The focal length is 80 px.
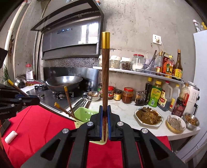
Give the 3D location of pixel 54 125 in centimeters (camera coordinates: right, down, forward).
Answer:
(-28.0, 20.8, 34.8)

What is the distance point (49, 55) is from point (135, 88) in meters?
1.138

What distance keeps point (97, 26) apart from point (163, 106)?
0.928 m

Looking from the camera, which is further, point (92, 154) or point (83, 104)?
point (83, 104)

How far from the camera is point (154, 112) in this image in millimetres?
501

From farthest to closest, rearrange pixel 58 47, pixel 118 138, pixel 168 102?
pixel 58 47 > pixel 168 102 > pixel 118 138

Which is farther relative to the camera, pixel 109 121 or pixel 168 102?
pixel 168 102

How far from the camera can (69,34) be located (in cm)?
63.7

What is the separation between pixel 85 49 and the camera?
2.224 ft

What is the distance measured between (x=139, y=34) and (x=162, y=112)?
0.720 metres

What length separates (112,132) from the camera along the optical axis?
7.0 cm

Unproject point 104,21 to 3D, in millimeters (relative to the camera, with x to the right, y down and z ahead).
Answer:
(0, -645, 574)

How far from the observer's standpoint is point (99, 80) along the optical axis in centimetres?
77.5

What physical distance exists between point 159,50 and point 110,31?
479 mm

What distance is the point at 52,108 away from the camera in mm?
479

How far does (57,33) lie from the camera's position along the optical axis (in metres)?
0.658

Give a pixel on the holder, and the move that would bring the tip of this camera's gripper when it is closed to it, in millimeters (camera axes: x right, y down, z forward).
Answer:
(84,114), offset (-95, 85, 218)

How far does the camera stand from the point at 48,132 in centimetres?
29.2
